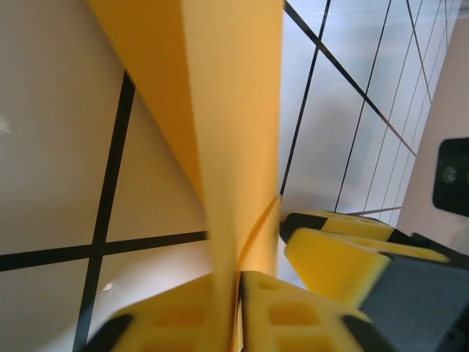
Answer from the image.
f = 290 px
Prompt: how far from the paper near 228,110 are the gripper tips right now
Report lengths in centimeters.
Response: The paper near 228,110 is 5.8 centimeters away.

